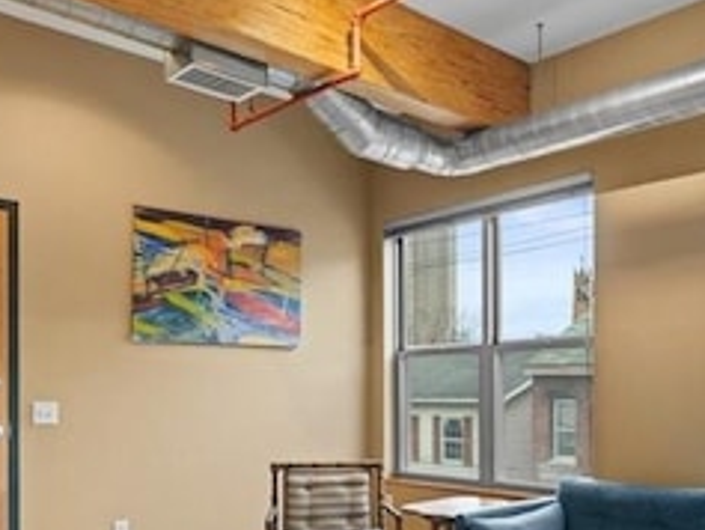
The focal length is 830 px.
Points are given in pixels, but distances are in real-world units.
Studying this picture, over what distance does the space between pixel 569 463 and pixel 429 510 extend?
3.57 ft

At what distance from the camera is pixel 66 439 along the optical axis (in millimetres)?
4634

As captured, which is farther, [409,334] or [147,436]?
[409,334]

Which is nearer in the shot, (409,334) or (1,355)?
(1,355)

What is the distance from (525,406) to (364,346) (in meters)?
1.39

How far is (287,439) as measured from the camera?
545 cm

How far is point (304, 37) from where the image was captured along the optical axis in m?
3.91

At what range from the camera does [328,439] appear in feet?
18.5

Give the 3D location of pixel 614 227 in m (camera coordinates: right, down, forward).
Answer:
(1.43, -0.19, 4.41)

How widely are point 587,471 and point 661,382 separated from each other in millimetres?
793

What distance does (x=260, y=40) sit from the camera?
3.76 m

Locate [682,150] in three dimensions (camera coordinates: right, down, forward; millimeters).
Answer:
(1693, -573, 4140)

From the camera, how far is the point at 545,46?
4809mm

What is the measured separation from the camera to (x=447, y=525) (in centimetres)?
408

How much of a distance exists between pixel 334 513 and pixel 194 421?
43.4 inches

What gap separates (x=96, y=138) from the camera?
4949 millimetres

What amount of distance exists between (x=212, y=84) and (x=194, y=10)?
0.48 meters

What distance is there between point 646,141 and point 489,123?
0.89 metres

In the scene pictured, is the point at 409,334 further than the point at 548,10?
Yes

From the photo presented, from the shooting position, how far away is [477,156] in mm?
4672

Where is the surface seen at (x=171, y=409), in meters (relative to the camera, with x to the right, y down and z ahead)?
(-1.02, 0.87, 4.99)
